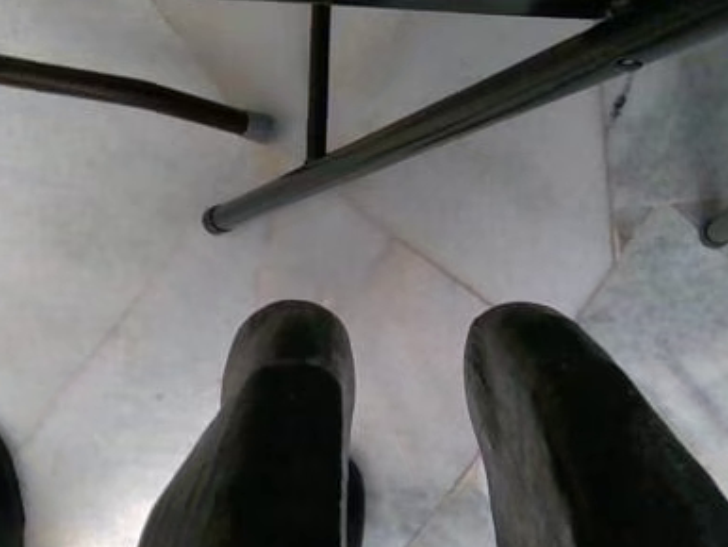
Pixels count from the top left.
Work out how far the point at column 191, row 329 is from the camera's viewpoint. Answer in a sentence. I'd say 64.3cm.
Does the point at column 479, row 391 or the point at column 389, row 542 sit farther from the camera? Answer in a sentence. It's the point at column 389, row 542.
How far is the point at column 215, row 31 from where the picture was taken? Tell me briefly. Approximately 66.6cm.
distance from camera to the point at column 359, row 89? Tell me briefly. 66.2cm from the camera.
